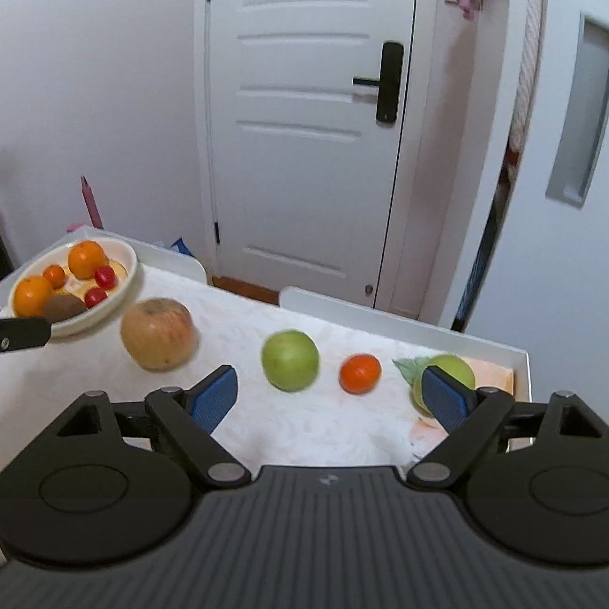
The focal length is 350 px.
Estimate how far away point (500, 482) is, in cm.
5.0
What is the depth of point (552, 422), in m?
0.067
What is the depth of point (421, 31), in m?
0.813
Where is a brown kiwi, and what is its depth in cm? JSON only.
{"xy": [65, 306], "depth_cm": 31.3}
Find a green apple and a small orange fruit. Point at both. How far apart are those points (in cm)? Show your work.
Green apple: at (290, 360), depth ≈ 29.6 cm
Small orange fruit: at (360, 372), depth ≈ 30.5 cm
Difference across the image ≈ 6.3 cm
Depth difference = 30.5 − 29.6 = 0.9 cm
Distance = √(difference across the image² + depth difference²) = √(6.3² + 0.9²) = 6.4 cm
